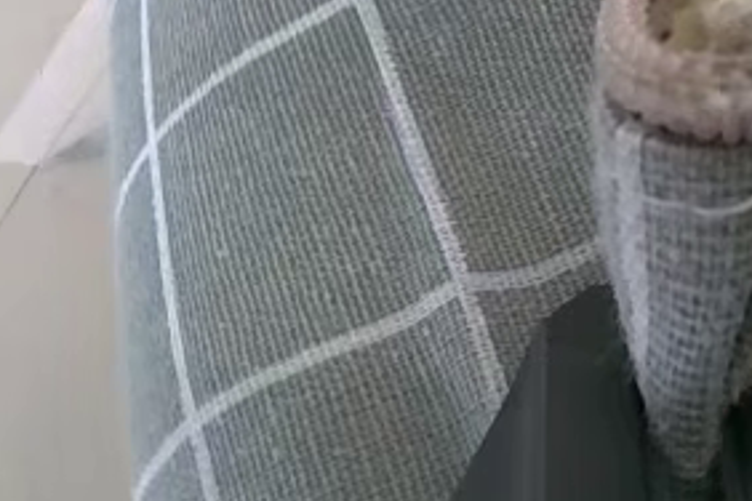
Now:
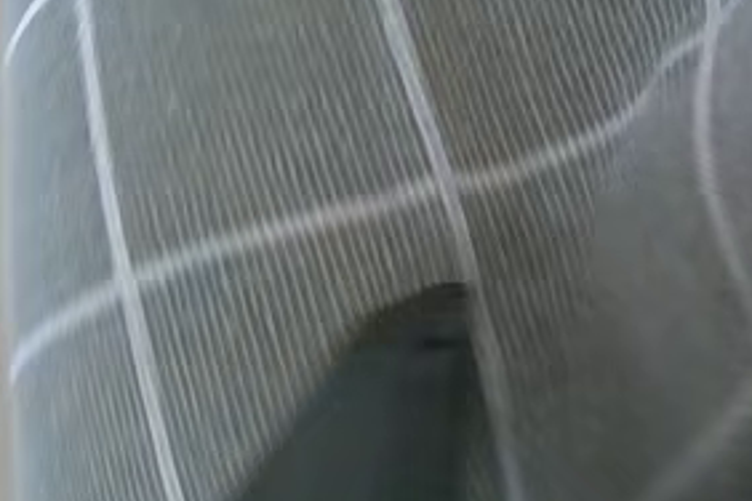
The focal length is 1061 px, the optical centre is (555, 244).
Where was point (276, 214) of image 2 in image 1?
moved
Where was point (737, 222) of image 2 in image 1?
moved
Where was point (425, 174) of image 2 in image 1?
moved
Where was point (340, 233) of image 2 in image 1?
moved
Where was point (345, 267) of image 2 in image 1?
moved
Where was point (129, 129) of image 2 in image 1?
moved
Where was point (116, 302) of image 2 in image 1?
moved
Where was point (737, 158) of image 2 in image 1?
moved
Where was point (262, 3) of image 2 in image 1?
moved
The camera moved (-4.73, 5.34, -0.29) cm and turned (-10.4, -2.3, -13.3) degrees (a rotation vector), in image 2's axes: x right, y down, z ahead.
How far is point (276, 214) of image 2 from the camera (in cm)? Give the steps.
Match in image 1: it moved, so can't triangulate
Depth by eye: about 10.8 cm
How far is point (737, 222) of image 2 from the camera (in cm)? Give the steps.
Match in image 1: it moved, so can't triangulate
Depth by eye: about 7.9 cm
